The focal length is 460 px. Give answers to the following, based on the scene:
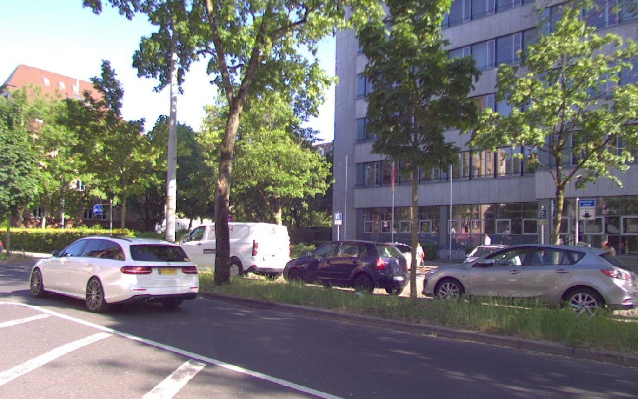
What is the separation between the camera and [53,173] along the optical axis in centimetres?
4859

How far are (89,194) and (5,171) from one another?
28.5m

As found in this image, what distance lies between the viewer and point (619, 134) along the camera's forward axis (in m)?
18.1

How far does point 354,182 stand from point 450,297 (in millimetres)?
31599

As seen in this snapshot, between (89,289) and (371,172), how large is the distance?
33.5 m

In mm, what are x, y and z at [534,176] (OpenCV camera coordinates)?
(13840, -1446, 30319)

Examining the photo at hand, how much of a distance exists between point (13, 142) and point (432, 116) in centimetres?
2388

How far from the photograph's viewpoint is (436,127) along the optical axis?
889 centimetres

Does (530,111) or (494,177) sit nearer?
(530,111)

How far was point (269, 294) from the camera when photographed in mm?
11557

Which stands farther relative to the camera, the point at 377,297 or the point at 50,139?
the point at 50,139

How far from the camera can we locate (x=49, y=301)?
9.92 m

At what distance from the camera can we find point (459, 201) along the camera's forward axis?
33596 mm

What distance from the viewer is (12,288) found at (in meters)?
12.5

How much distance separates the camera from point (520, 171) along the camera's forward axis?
102 feet

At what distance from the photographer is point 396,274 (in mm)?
12079

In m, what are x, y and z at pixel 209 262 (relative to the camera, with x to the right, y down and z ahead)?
(-2.08, 1.17, 8.76)

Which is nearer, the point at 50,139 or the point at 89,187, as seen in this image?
the point at 50,139

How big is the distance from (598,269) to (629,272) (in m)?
0.48

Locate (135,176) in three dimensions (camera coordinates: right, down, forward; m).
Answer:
(-7.21, -0.88, 18.05)

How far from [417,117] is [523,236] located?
79.6ft

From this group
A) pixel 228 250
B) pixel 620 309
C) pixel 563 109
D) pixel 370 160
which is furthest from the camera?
pixel 370 160

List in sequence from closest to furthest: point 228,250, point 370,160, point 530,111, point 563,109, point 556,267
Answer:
point 556,267
point 228,250
point 563,109
point 530,111
point 370,160
